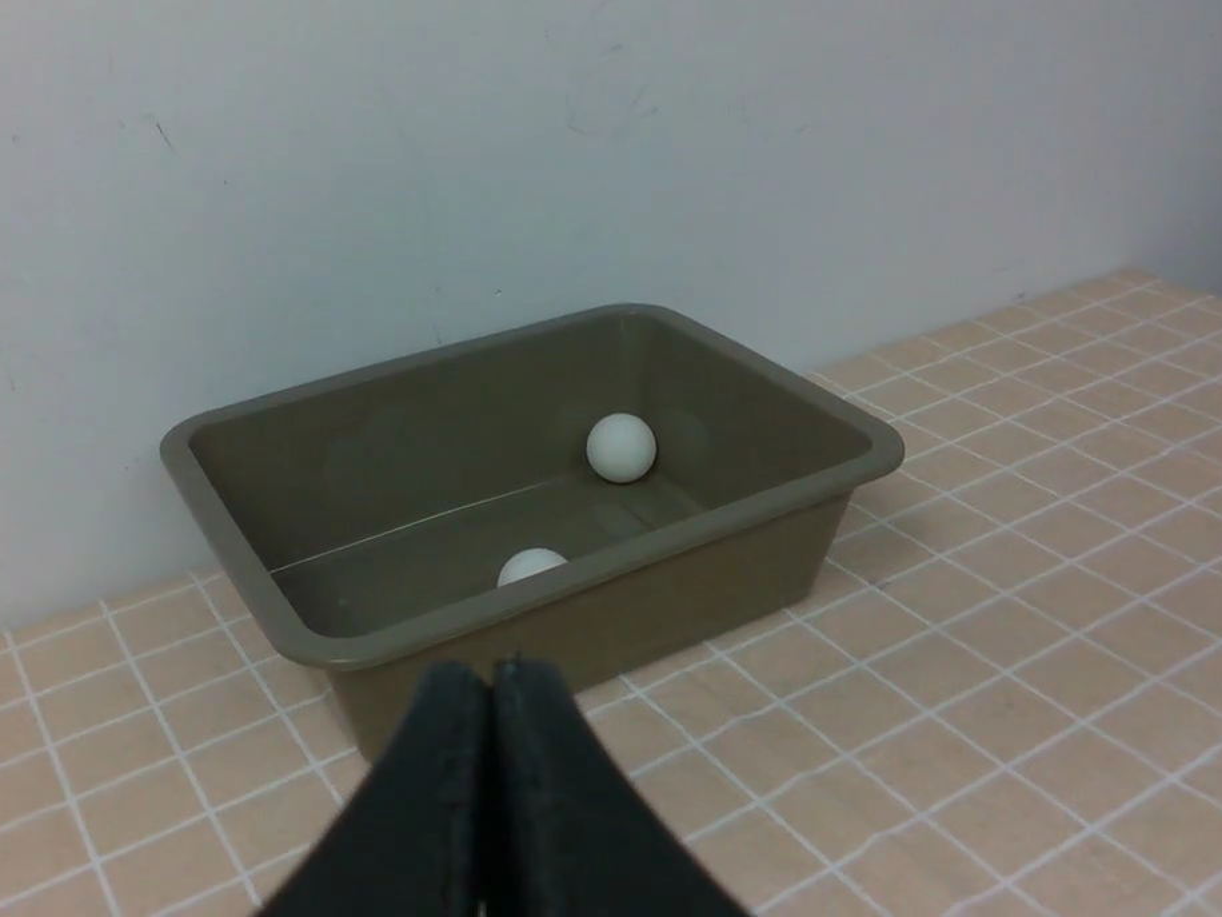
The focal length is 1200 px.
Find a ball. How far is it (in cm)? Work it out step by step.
Position in the image: (622, 438)
Endpoints: (586, 447), (655, 447)
Span in pixels = 655 - 586 = 69 px
True span ~ 3.9 cm
Distance from the camera = focal length * true span / span in pixels = 1200 * 3.9 / 69 = 67.8 cm
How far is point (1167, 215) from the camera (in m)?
0.932
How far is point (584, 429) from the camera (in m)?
0.710
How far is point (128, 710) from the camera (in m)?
0.560
